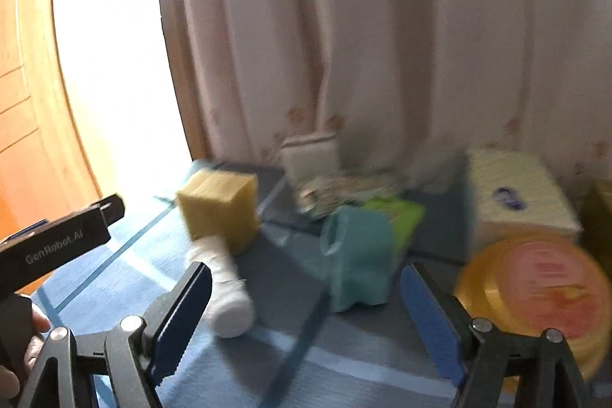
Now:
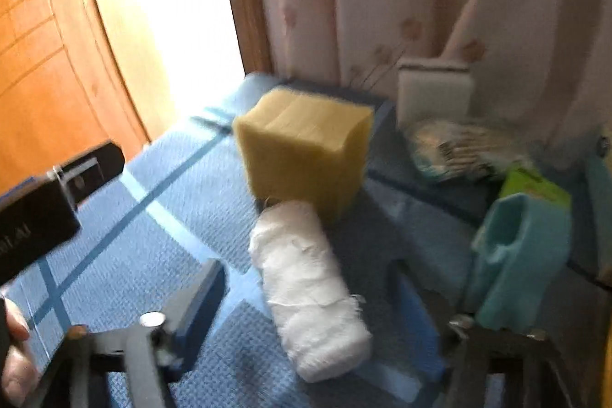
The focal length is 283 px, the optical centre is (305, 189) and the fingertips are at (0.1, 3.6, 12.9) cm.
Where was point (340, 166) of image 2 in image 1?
[233, 211]
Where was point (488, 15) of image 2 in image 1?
[338, 95]
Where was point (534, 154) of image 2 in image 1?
[395, 185]
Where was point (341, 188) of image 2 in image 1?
[239, 227]
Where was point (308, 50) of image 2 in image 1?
[231, 139]
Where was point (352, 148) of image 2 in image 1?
[241, 199]
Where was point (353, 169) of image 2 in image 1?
[246, 214]
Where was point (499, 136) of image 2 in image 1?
[363, 179]
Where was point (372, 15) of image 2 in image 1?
[267, 110]
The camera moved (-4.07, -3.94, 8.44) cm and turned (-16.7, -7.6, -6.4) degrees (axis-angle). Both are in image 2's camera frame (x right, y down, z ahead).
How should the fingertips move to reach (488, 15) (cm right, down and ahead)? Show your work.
Same point in image 1: (338, 95)
Lens distortion: too large to triangulate
Depth by eye ≈ 12.6 cm
Right of the camera ≈ 11.7 cm
Down from the camera ≈ -11.1 cm
From the fingertips = (right, down, depth) − fingertips = (11.7, -11.1, 12.6) − (0.1, 3.6, 12.9) = (11.6, -14.7, -0.3) cm
Between the fingers? no
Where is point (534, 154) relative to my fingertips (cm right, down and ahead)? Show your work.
Same point in image 1: (395, 185)
Lens distortion: too large to triangulate
Depth by eye ≈ 15.3 cm
Right of the camera ≈ 16.5 cm
Down from the camera ≈ -2.5 cm
From the fingertips = (right, down, depth) − fingertips = (16.5, -2.5, 15.3) − (0.1, 3.6, 12.9) = (16.4, -6.1, 2.4) cm
Between the fingers? no
